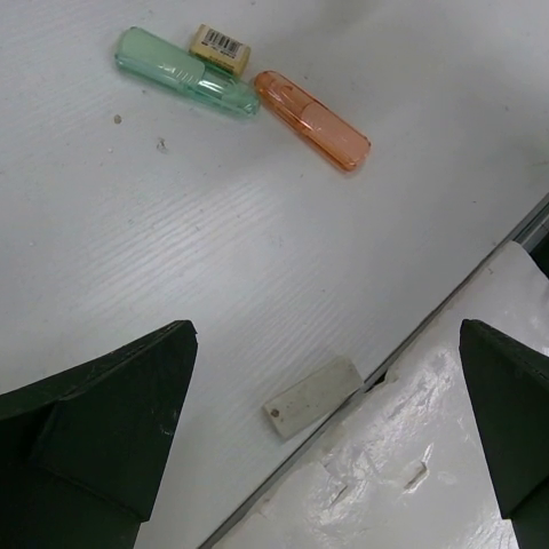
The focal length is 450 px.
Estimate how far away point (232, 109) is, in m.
0.271
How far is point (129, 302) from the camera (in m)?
0.232
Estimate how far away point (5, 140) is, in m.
0.231
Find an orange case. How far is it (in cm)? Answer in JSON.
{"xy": [304, 113], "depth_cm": 28.2}
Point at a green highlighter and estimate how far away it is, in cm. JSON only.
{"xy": [144, 54], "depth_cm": 25.5}
